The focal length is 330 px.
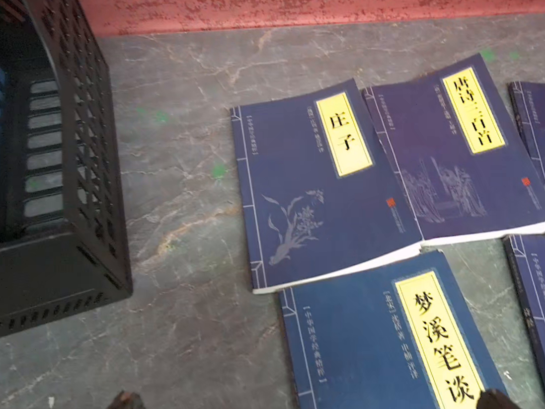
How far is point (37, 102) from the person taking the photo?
35.7 cm

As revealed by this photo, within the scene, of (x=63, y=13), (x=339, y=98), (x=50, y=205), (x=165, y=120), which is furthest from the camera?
(x=165, y=120)

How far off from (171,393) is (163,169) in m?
0.178

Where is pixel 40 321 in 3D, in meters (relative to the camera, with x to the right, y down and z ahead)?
(-0.154, 0.075, 0.245)

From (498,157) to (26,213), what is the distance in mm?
415

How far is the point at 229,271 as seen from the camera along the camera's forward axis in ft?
0.877

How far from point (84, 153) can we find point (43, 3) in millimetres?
92

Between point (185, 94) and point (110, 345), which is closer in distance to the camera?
point (110, 345)

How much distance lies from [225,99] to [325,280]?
0.218 m

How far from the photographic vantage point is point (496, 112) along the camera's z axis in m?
0.314

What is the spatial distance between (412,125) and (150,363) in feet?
0.995

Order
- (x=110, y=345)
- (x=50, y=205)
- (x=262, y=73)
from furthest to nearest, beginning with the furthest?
(x=262, y=73) → (x=50, y=205) → (x=110, y=345)

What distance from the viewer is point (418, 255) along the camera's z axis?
24.6 centimetres

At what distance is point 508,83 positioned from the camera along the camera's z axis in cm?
38.8

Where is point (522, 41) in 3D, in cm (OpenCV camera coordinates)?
(34.9, -21.2, 43.4)

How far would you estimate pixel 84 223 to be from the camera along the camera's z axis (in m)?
0.213

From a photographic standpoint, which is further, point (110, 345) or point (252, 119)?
point (252, 119)

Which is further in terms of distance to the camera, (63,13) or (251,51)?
(251,51)

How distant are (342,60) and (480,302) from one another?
296 millimetres

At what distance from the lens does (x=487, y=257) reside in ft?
0.876

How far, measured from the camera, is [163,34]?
16.87 inches

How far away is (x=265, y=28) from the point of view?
437 millimetres

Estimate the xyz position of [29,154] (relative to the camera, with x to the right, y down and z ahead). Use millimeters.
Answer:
(-211, -40, 326)
